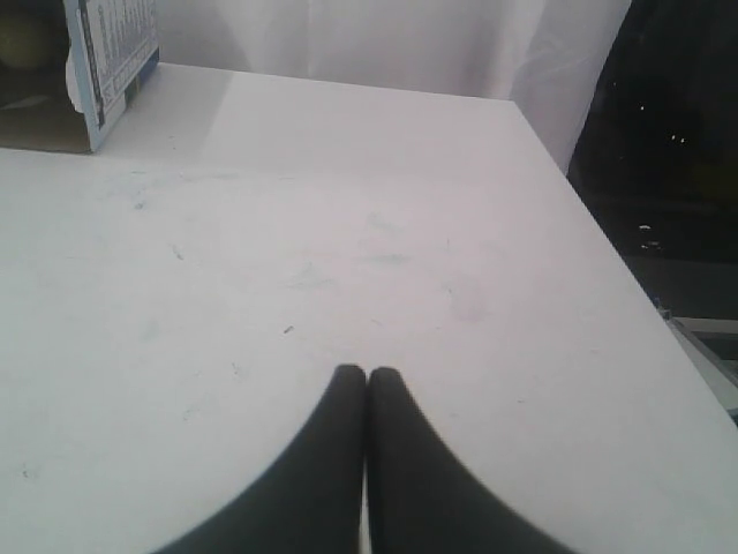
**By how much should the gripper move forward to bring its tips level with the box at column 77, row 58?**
Approx. 33.0 cm.

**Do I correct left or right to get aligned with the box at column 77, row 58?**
The box at column 77, row 58? left.

